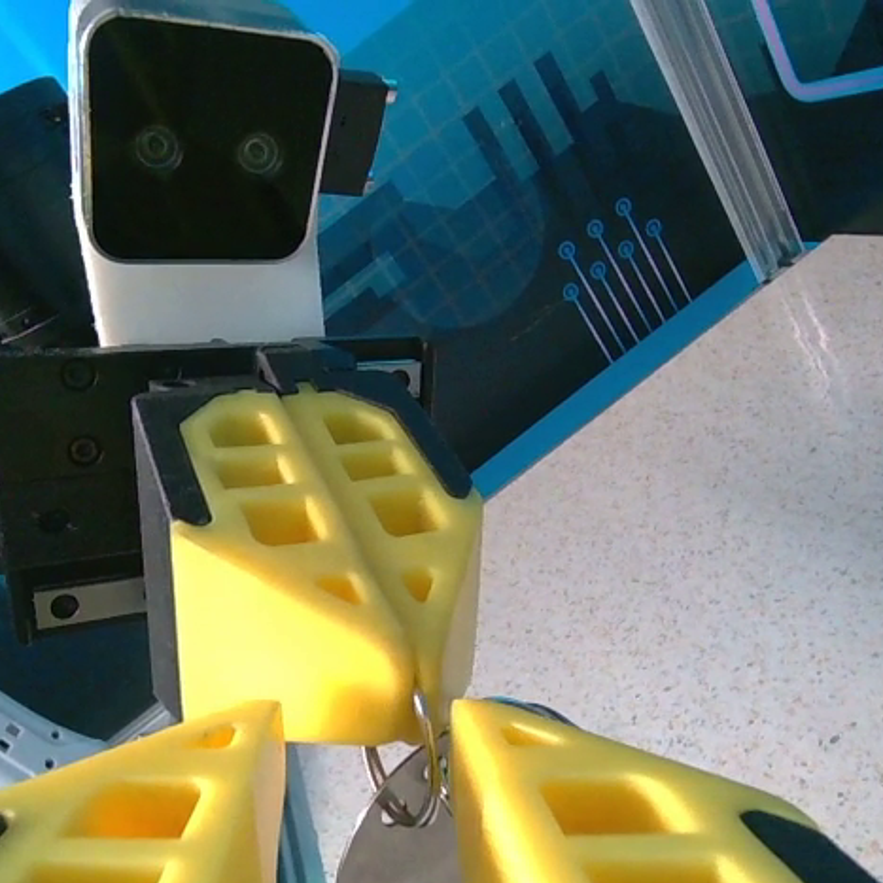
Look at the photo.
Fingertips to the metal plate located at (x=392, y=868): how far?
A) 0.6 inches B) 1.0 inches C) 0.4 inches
B)
